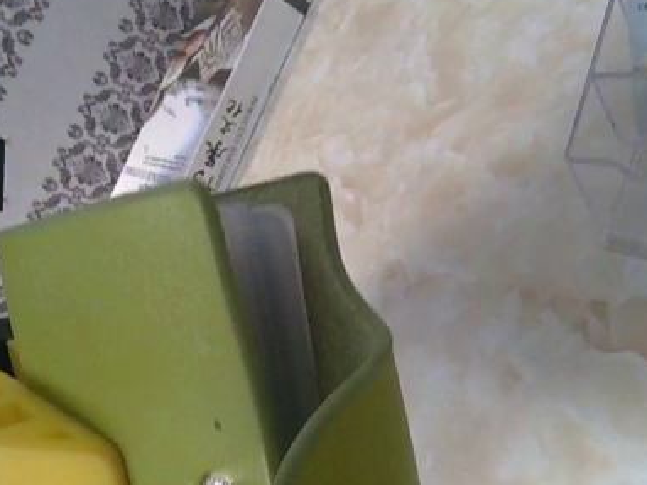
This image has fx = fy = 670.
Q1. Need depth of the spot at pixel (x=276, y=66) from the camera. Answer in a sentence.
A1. Measured from the camera, the spot at pixel (x=276, y=66) is 594 millimetres away.

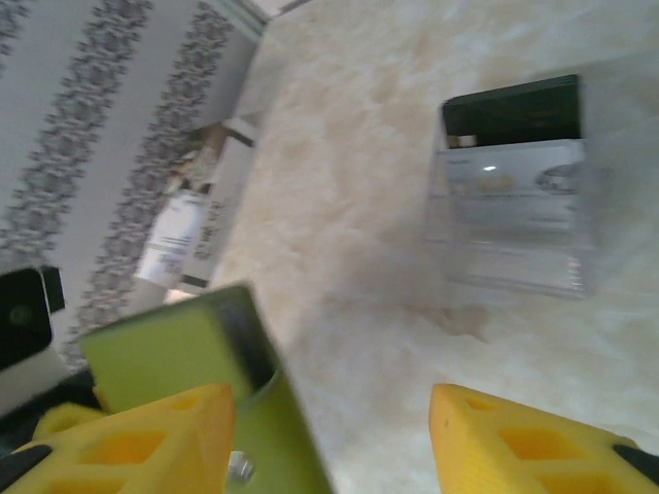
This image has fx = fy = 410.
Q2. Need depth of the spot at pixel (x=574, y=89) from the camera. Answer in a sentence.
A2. Measured from the camera, the spot at pixel (x=574, y=89) is 232 millimetres away.

